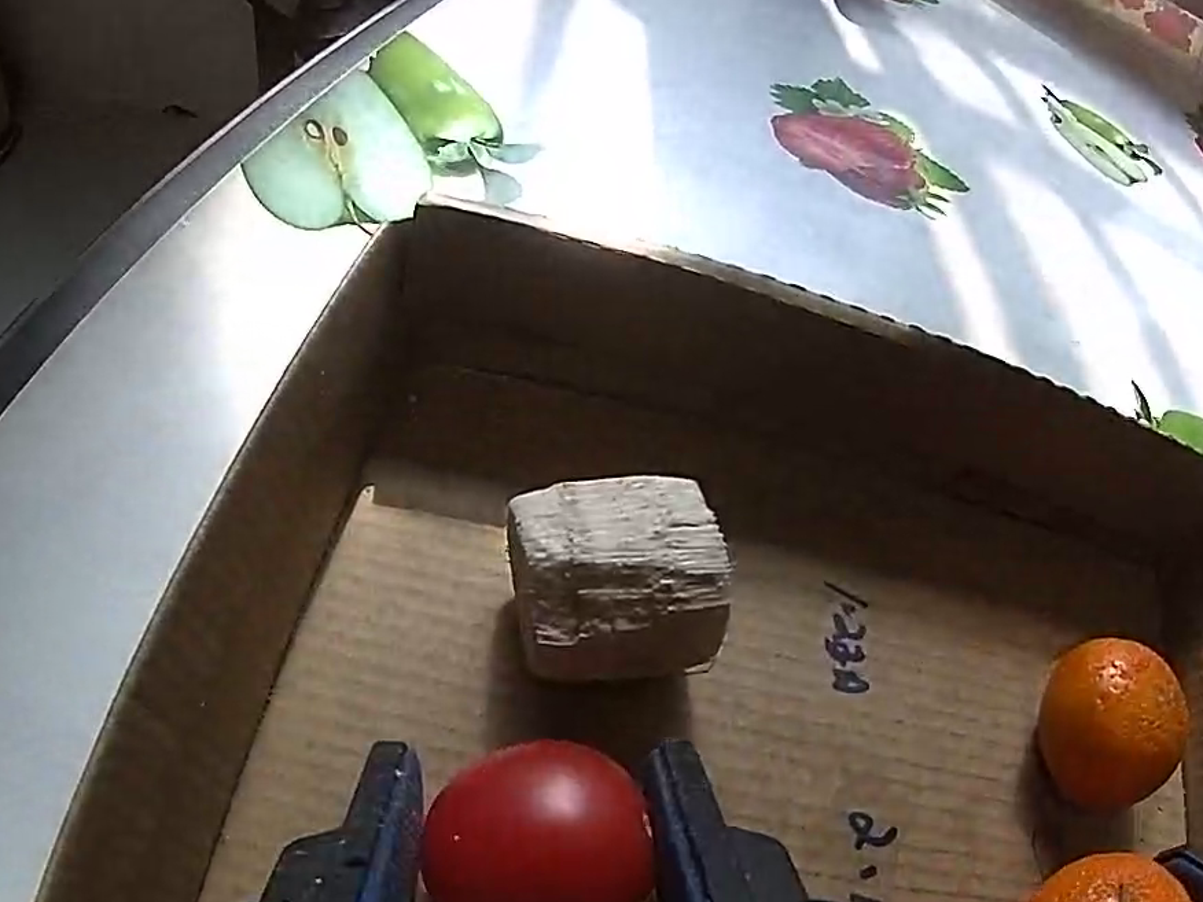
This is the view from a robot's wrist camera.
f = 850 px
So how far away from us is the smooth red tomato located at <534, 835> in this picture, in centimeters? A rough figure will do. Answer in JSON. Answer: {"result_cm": 10}
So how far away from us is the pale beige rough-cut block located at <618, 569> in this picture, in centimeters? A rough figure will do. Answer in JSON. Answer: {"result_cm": 12}
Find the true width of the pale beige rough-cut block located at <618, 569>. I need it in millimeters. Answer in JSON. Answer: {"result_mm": 31}
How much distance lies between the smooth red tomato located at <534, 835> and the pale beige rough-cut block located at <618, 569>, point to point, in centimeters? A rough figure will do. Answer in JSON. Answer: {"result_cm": 4}
